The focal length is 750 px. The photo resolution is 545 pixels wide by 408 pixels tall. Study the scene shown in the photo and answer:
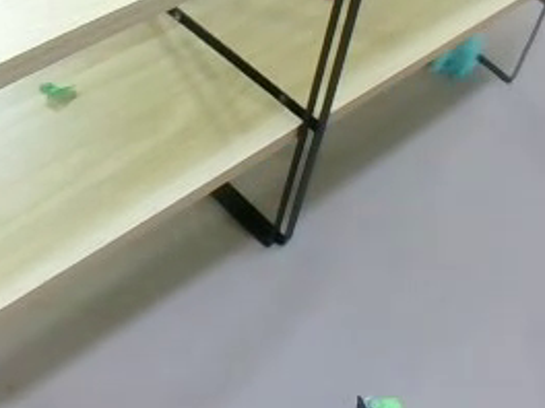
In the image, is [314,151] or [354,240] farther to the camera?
[354,240]

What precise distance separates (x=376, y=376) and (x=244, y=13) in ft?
1.07

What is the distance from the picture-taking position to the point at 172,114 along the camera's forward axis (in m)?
0.54

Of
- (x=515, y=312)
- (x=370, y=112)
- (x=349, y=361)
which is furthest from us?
(x=370, y=112)

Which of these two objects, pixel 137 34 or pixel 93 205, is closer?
pixel 93 205

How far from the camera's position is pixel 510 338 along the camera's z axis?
0.67 metres

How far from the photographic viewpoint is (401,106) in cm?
82.7

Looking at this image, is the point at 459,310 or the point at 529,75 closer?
the point at 459,310

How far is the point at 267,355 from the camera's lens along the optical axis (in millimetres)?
613

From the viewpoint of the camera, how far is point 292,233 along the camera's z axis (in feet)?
2.27

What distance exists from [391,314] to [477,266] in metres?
0.11

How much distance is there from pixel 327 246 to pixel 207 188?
0.21 meters

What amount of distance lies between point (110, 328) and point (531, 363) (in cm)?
38.0

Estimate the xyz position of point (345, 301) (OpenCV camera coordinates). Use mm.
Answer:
(66, 86, 659)

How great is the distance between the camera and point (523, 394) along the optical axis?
2.078 feet

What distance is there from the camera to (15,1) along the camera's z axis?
0.32m

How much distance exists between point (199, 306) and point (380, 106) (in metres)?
0.33

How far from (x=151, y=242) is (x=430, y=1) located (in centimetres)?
34.5

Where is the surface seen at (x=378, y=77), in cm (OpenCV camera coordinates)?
(8.8, -10.3, 60.4)

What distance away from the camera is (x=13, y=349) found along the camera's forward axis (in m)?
0.57

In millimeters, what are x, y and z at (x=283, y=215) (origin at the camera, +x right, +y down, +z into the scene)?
(10, 10, 650)

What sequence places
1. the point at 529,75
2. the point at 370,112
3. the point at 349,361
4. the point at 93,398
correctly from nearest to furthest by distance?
1. the point at 93,398
2. the point at 349,361
3. the point at 370,112
4. the point at 529,75

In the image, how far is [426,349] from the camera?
0.64 metres
